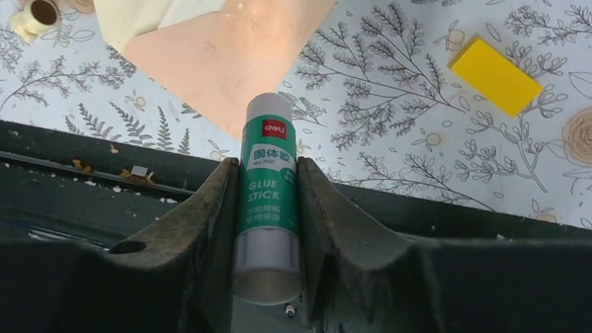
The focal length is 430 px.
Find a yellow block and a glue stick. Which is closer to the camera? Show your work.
Yellow block: pixel (480, 65), depth ≈ 25.9 cm
Glue stick: pixel (268, 264), depth ≈ 10.9 cm
Depths: 10.9 < 25.9
Answer: glue stick
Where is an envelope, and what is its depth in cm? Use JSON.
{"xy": [212, 27], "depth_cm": 30.3}
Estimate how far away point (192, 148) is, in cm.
33.8
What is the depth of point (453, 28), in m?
0.268
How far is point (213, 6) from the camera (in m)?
0.299
